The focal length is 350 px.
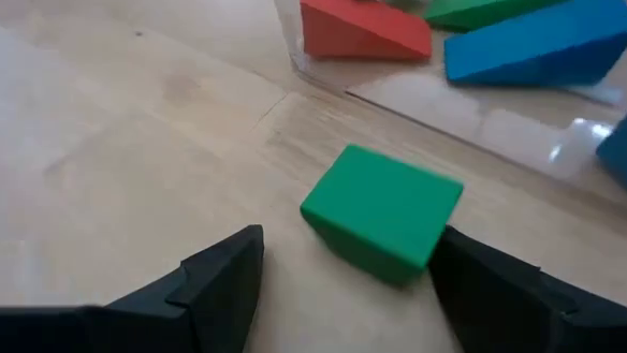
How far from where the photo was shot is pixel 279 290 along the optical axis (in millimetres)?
99

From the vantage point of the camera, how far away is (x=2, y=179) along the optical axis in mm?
128

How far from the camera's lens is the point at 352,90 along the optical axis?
14.5cm

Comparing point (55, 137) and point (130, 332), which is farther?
point (55, 137)

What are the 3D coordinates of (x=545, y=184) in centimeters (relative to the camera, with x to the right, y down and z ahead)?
(7.7, 0.2, 11.3)

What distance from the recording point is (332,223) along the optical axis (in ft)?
0.290

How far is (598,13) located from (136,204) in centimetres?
17.1

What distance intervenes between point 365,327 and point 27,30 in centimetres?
22.5

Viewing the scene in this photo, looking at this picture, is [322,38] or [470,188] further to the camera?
[322,38]

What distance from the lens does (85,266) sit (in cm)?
10.6

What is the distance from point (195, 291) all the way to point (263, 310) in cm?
3.7

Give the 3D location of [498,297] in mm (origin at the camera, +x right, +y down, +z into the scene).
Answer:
(39, 26, 73)

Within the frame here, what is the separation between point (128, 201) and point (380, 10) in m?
0.128

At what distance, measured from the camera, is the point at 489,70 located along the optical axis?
0.434 feet

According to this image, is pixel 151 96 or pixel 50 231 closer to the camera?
pixel 50 231

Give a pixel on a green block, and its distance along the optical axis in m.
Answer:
(381,210), 0.089 m

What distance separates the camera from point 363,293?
9.7cm

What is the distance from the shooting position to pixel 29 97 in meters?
0.155
